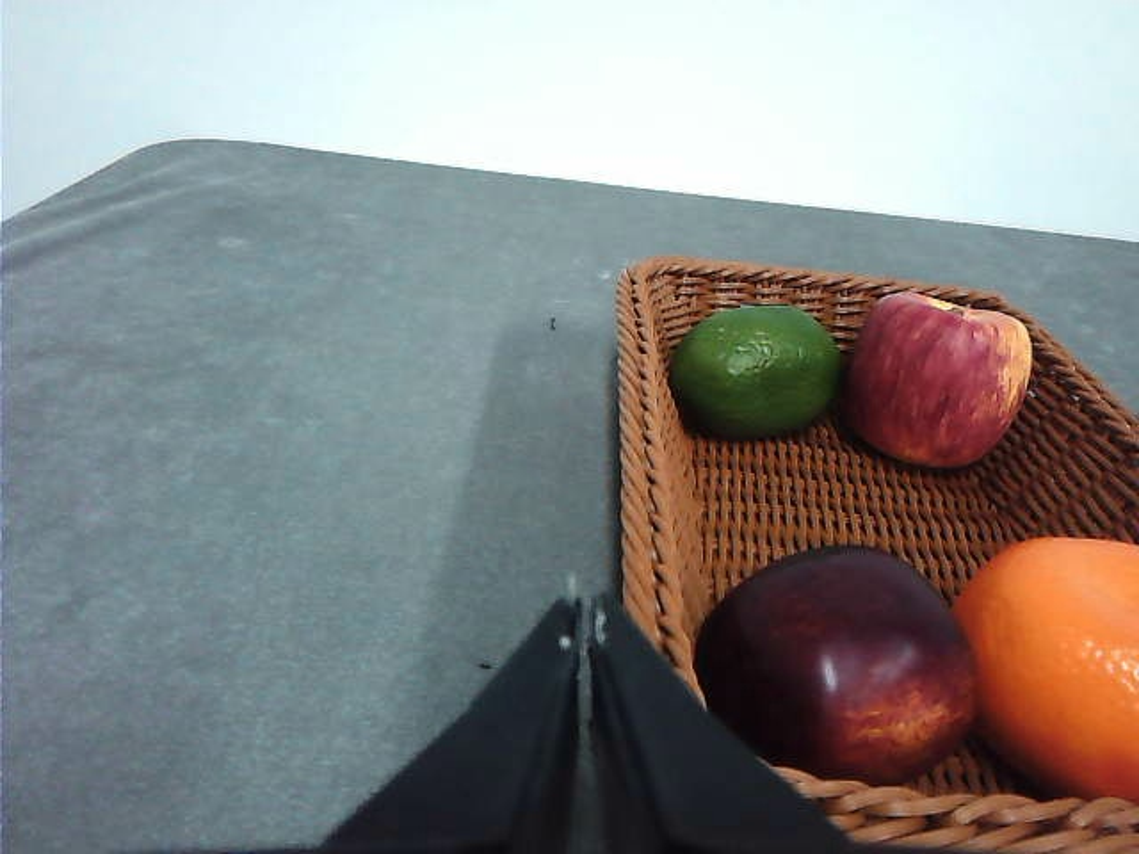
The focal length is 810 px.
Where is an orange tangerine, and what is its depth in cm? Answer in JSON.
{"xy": [1059, 659], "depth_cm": 20.4}
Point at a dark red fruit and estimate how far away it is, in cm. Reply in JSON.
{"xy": [833, 662], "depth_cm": 19.1}
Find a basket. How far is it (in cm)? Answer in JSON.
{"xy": [645, 499], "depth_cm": 23.6}
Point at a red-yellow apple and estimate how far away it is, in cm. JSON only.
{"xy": [937, 378], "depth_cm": 32.3}
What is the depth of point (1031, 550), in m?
0.236
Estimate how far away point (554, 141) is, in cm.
69.5
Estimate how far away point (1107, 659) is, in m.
0.199
